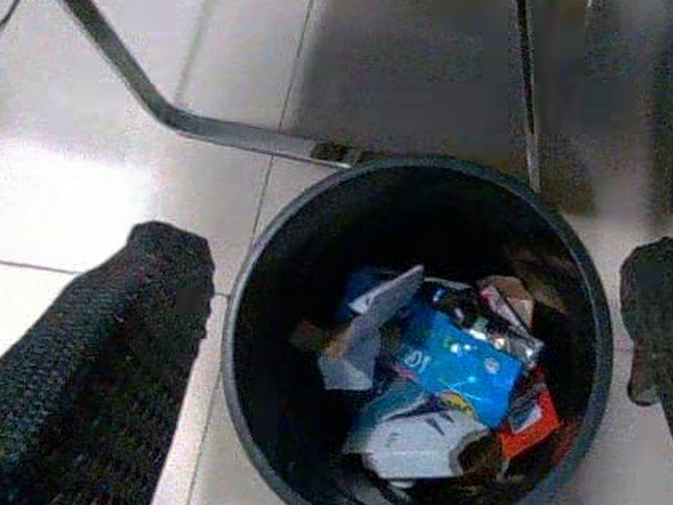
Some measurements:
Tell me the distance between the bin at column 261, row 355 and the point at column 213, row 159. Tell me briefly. They're about 16 inches apart.
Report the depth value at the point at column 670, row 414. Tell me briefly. The camera is 4 inches from the point at column 670, row 414.
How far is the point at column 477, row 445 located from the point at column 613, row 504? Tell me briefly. The distance is about 6 inches.
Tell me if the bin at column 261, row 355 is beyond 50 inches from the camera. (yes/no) No
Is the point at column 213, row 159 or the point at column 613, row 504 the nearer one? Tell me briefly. The point at column 613, row 504 is in front.
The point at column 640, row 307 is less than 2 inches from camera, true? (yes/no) No
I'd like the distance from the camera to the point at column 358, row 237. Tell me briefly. About 22 inches from the camera.
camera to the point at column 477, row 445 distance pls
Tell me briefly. 21 inches or so.
